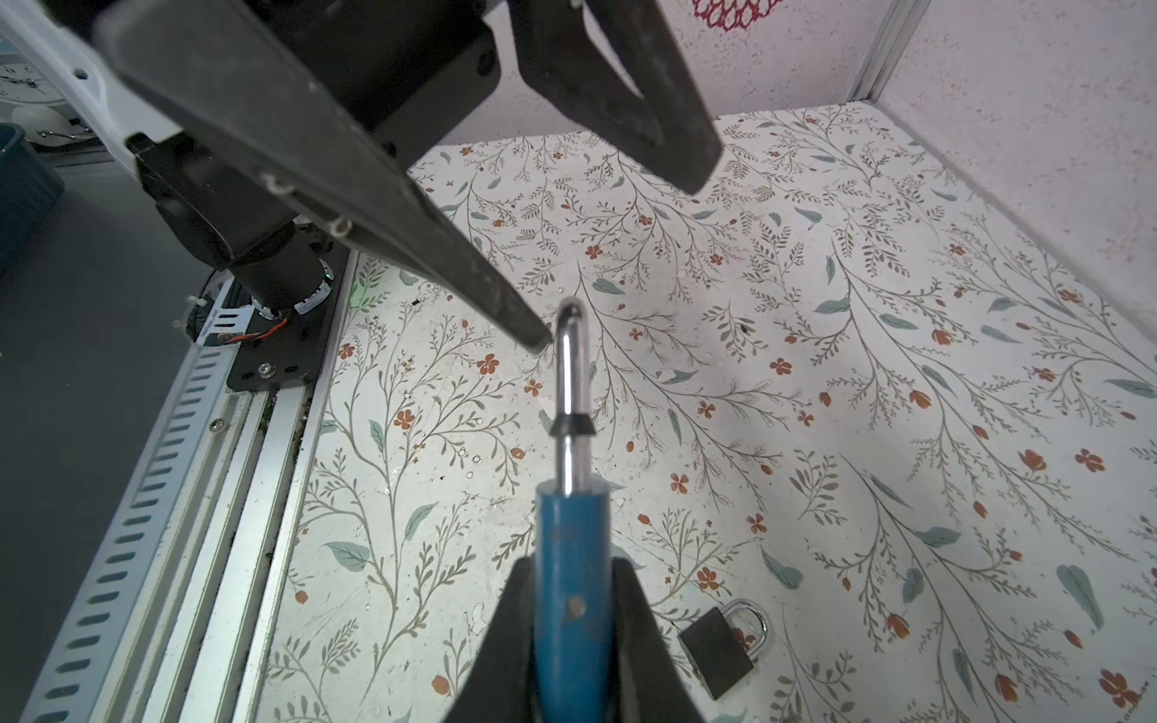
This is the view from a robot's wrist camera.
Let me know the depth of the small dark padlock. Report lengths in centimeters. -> About 23 centimeters
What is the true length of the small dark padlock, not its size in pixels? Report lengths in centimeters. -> About 5 centimeters
